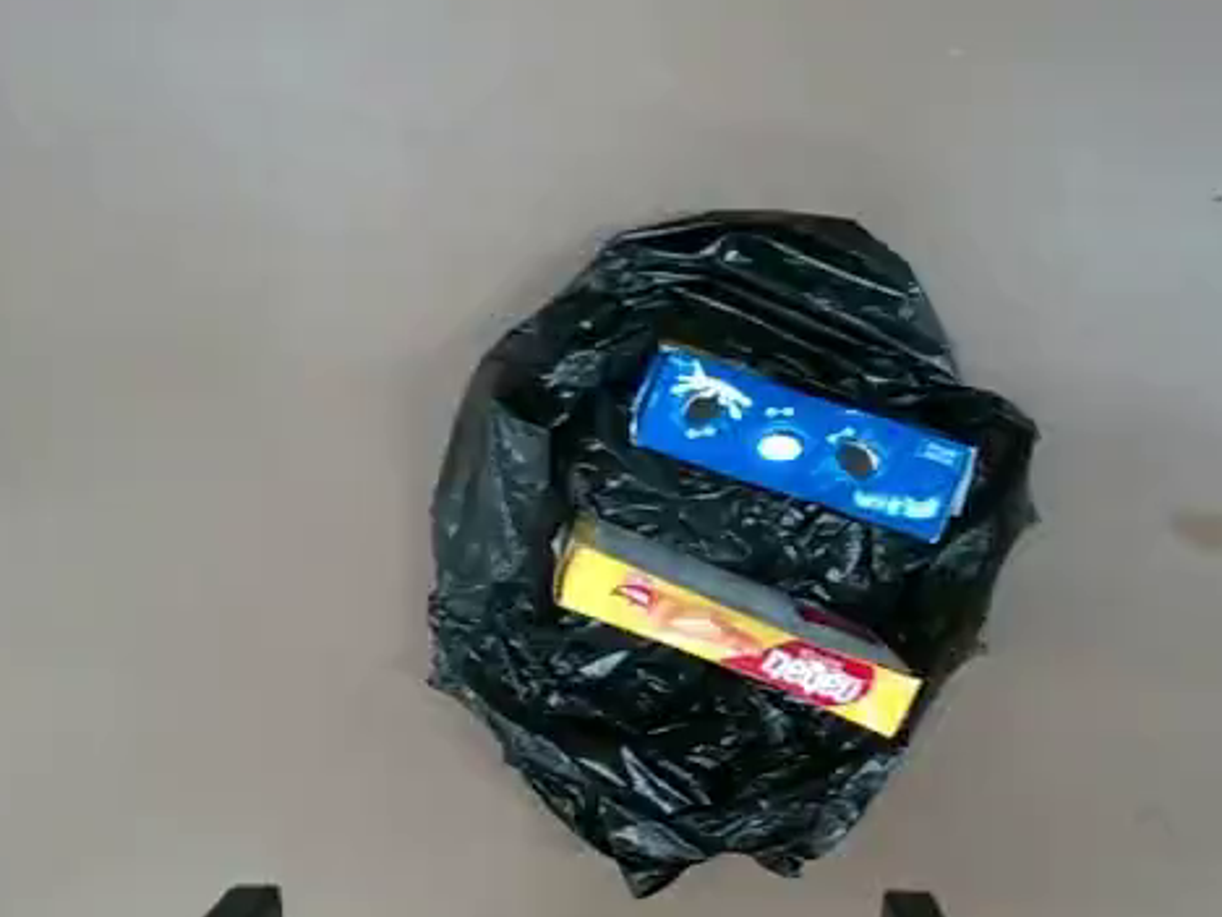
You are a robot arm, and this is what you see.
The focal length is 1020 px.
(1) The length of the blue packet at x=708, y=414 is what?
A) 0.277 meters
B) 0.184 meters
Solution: B
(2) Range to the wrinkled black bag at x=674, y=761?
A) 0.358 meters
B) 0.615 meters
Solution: B
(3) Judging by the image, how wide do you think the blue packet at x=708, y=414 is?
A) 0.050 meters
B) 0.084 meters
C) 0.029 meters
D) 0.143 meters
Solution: A
